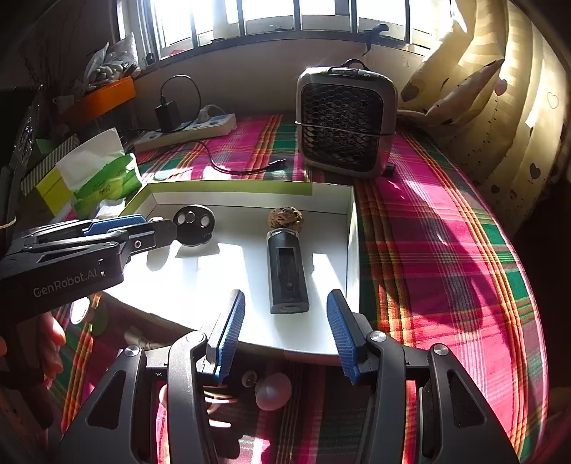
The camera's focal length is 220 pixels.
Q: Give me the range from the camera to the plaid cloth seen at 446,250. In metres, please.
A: Approximately 0.176 metres.
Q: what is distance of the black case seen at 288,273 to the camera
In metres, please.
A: That's 0.150 metres.
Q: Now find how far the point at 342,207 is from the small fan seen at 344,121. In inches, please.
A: Around 3.8 inches, point to point.
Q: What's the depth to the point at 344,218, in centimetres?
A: The camera is 20.9 centimetres from the point at 344,218.
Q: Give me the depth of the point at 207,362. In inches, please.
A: Its depth is about 2.7 inches.
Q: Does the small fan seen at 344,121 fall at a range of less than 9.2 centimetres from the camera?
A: Nope
